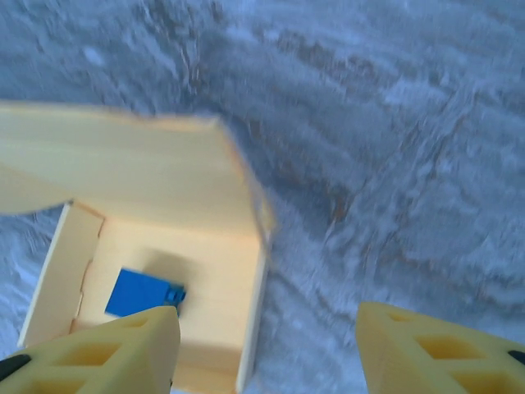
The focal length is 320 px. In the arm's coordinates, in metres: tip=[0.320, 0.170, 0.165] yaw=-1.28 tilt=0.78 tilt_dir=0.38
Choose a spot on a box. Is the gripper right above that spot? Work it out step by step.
Box: pixel (166, 204)
Where the gripper would land: (286, 311)
Gap right in the picture ≈ -0.069 m
Gap up in the picture ≈ 0.065 m
Picture right, in the arm's axes = (cos(yaw), sin(yaw)) = (cos(-1.28), sin(-1.28)) = (0.287, -0.958)
Picture up, in the arm's axes = (-sin(yaw), cos(yaw)) = (0.958, 0.287)
Move = gap right * picture right + gap up * picture up = -0.069 * (0.287, -0.958) + 0.065 * (0.958, 0.287) = (0.042, 0.085) m
Goal = tip + move = (0.320, 0.170) + (0.042, 0.085) = (0.362, 0.255) m
Distance to move = sqrt(0.042^2 + 0.085^2) = 0.095 m
Lined up (within 0.02 m)? 0.095 >= 0.02, so no
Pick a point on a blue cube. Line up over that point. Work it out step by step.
Blue cube: pixel (139, 291)
Where the gripper would land: (286, 311)
Gap right in the picture ≈ -0.099 m
Gap up in the picture ≈ 0.014 m
Picture right, in the arm's axes = (cos(yaw), sin(yaw)) = (cos(-1.28), sin(-1.28)) = (0.287, -0.958)
Picture up, in the arm's axes = (-sin(yaw), cos(yaw)) = (0.958, 0.287)
Move = gap right * picture right + gap up * picture up = -0.099 * (0.287, -0.958) + 0.014 * (0.958, 0.287) = (-0.015, 0.099) m
Goal = tip + move = (0.320, 0.170) + (-0.015, 0.099) = (0.305, 0.269) m
Distance to move = sqrt((-0.015)^2 + 0.099^2) = 0.100 m
Lined up to begin with (within 0.02 m)? 0.100 >= 0.02, so no
